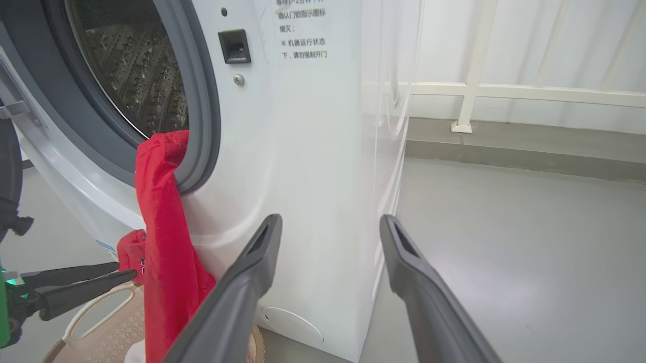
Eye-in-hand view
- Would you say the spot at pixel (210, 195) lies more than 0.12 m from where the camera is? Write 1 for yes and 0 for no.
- 1
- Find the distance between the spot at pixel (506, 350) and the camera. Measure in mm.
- I'd say 380 mm.
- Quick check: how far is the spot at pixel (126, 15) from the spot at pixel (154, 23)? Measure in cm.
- Somewhere around 6.3 cm.
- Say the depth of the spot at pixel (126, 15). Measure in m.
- It's 0.441 m away.
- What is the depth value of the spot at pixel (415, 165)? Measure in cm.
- The depth is 89.2 cm.
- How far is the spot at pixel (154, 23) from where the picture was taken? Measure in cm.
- 50.0 cm.
